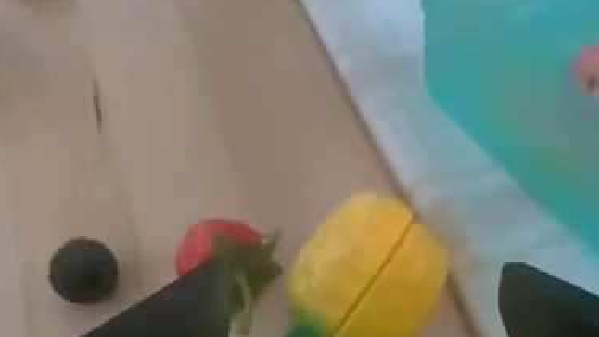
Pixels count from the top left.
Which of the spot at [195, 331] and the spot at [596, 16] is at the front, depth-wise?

spot at [195, 331]

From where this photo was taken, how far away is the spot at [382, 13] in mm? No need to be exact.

256

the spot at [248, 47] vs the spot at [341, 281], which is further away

spot at [248, 47]

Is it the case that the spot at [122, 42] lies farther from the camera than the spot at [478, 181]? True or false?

True.

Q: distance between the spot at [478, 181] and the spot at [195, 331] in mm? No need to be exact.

156

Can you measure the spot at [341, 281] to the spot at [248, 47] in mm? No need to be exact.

143

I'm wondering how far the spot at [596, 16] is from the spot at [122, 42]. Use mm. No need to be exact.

237

